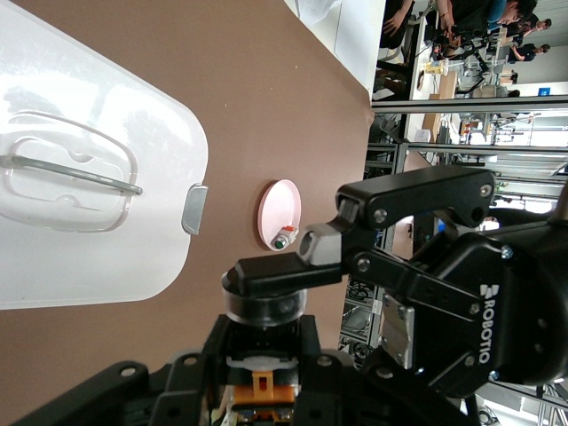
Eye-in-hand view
From the look of it, the spot at pixel (327, 113) is 104.2 centimeters from the camera.
The spot at pixel (205, 303) lies at roughly 70.6 centimeters from the camera.
The spot at pixel (335, 18) has a depth from the camera of 100.3 centimeters.
In the real scene, the spot at pixel (519, 229) and the spot at pixel (335, 18) are separated by 103.1 centimeters, point to point.
Seen from the camera, the spot at pixel (190, 47) lies at a depth of 58.2 centimeters.
From where the picture was taken, the spot at pixel (244, 153) is about 74.6 centimeters away.
Measured point to point, the spot at pixel (190, 47) and the spot at pixel (205, 303) are 48.4 centimeters apart.
